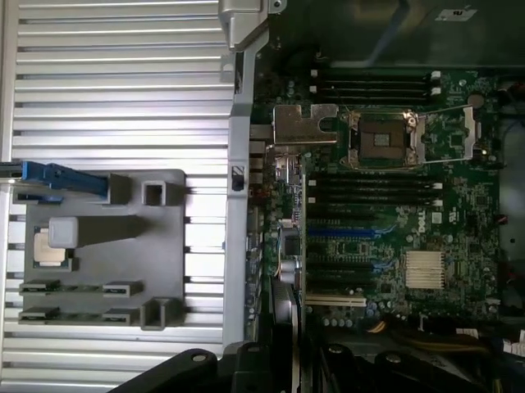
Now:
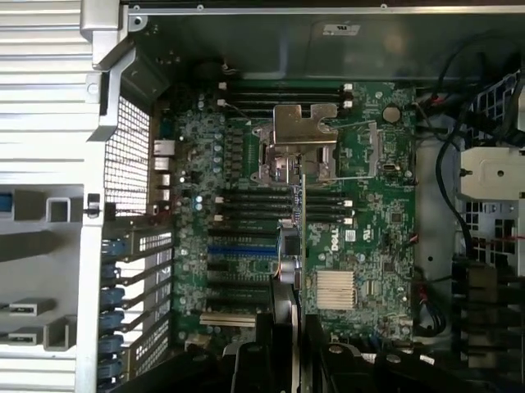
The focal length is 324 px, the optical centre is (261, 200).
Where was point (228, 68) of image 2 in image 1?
[321, 55]
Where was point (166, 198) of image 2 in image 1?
[259, 181]
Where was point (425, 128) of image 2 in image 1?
[507, 114]
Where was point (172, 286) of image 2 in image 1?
[263, 268]
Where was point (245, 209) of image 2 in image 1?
[334, 192]
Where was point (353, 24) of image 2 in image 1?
[472, 8]
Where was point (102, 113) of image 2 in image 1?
[237, 91]
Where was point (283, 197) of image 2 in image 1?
[371, 181]
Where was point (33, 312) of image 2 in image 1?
[125, 293]
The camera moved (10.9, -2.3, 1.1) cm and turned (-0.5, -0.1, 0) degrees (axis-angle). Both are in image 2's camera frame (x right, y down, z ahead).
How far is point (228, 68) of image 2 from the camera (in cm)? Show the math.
Same point in image 1: (321, 55)
Lens distortion: small
Corrected for the turn = (321, 55) rotated by (0.5, 0.1, 0) degrees = (322, 52)
Disparity in x = 322 − 228 = 94 px
Pixels from centre = 322 − 261 = 61 px
Depth = (focal length × move right − pixels from centre × move ahead) ÷ disparity = (324 × 10.9 − 61 × 1.1) ÷ 94 = (3531.6 − 67.1) ÷ 94 = 3464.5 ÷ 94 = 36.9 cm
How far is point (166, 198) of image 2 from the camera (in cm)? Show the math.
Same point in image 1: (259, 181)
Lens distortion: small
Corrected for the turn = (259, 181) rotated by (0.5, 0.1, 0) degrees = (260, 178)
Disparity in x = 260 − 166 = 94 px
Pixels from centre = 260 − 261 = -1 px
Depth = (focal length × move right − pixels from centre × move ahead) ÷ disparity = (324 × 10.9 − (-1) × 1.1) ÷ 94 = (3531.6 − (-1.1)) ÷ 94 = 3532.7 ÷ 94 = 37.6 cm
